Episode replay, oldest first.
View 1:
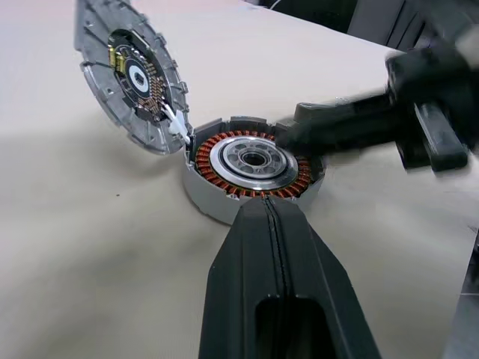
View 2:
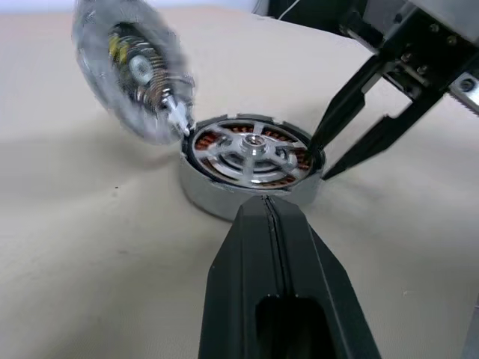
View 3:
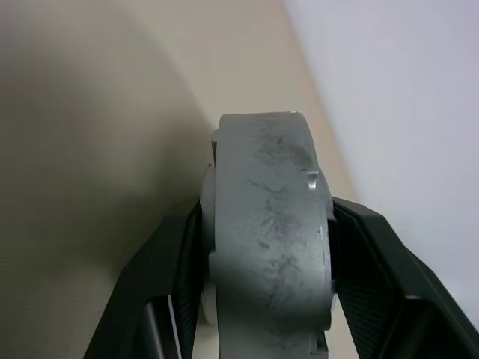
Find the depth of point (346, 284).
7.8 centimetres
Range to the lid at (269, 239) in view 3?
6.8 centimetres
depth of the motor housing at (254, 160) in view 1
19.4 centimetres
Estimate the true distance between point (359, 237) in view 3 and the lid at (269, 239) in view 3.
2.2 centimetres
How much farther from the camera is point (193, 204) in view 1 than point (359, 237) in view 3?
11.3 centimetres
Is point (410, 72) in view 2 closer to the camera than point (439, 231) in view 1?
yep
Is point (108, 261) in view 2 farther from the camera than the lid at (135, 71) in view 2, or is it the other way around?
the lid at (135, 71) in view 2
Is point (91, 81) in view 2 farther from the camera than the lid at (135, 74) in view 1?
nope
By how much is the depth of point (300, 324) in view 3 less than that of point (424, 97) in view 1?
6.9 centimetres
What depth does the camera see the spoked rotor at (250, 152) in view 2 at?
18.5 centimetres
